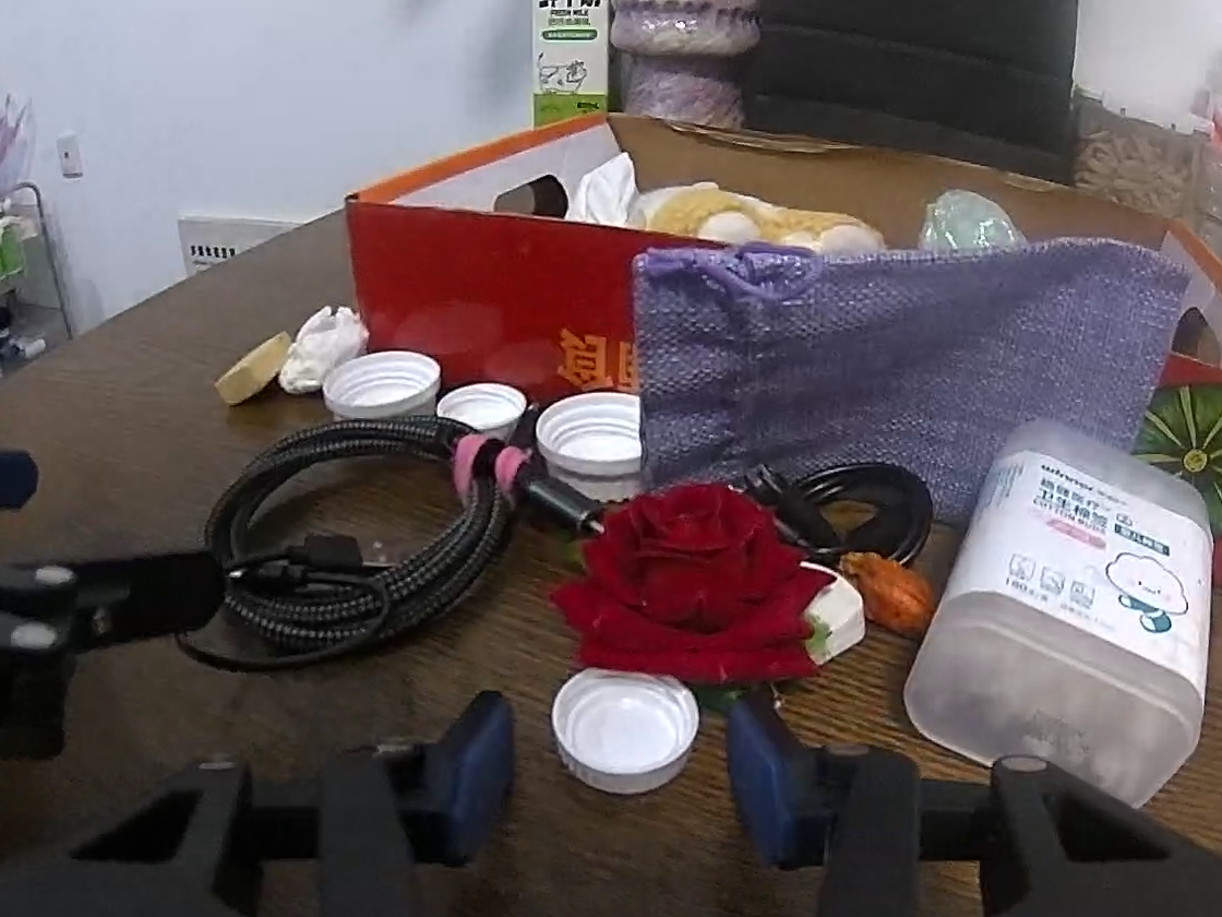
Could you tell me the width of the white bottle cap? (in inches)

1.1

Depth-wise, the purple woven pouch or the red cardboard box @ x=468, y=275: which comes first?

purple woven pouch

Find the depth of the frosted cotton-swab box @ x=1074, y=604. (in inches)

5.6

